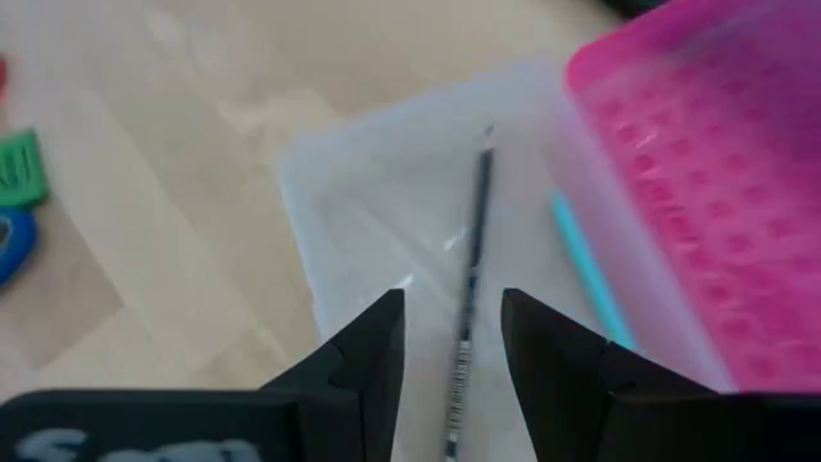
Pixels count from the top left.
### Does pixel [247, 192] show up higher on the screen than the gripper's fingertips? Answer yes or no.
Yes.

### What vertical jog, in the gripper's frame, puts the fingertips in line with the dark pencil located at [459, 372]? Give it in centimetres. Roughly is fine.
In the gripper's frame, the vertical correction needed to align with the dark pencil located at [459, 372] is 6 cm down.

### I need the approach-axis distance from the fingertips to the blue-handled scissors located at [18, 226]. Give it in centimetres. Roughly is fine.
9 cm more.

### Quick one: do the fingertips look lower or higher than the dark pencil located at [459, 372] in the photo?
The fingertips are higher in the photo.

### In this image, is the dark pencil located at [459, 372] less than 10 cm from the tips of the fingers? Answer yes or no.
yes

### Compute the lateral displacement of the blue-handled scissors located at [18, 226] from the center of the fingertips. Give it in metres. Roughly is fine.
0.20 m to the left to line up with the blue-handled scissors located at [18, 226].

